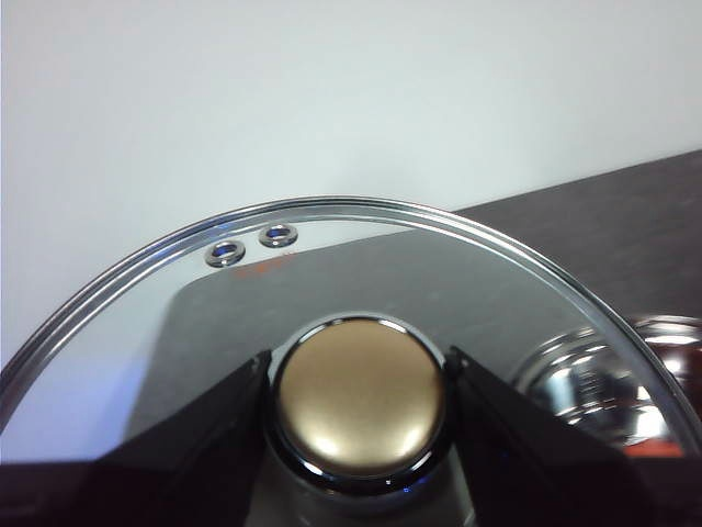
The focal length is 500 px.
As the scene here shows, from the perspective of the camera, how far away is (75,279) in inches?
34.16

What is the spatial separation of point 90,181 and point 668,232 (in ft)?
2.808

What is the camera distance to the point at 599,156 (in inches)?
32.79

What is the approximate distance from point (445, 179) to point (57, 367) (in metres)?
0.718

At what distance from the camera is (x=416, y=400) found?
109 mm

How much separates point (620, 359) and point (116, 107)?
740 mm

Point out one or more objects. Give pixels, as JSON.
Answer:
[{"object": "glass lid", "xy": [439, 273]}]

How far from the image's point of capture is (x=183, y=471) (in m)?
0.076

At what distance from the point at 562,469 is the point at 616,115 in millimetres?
860

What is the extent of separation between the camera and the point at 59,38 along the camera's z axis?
660 mm

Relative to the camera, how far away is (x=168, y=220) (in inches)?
32.23

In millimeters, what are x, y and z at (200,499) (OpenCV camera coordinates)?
(-26, 38, 81)

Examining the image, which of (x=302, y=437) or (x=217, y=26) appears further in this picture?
(x=217, y=26)

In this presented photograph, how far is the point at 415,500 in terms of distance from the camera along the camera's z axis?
0.107 meters

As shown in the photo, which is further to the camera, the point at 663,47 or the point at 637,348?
the point at 663,47

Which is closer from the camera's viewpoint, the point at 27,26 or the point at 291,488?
the point at 291,488

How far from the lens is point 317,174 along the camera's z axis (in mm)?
802

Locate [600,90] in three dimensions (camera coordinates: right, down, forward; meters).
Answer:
(0.370, -0.267, 0.769)
